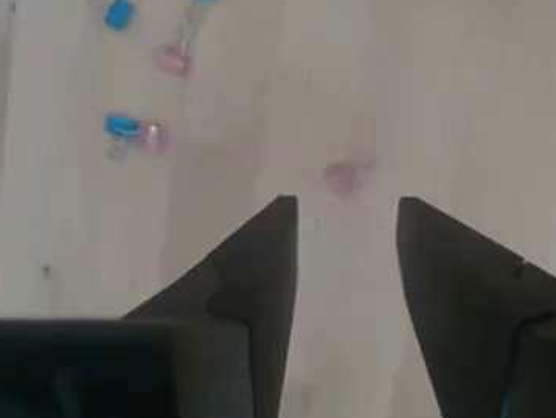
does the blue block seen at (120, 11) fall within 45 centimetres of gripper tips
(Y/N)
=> Y.
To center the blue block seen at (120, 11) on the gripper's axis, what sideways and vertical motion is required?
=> Left: 10.5 centimetres, up: 3.2 centimetres.
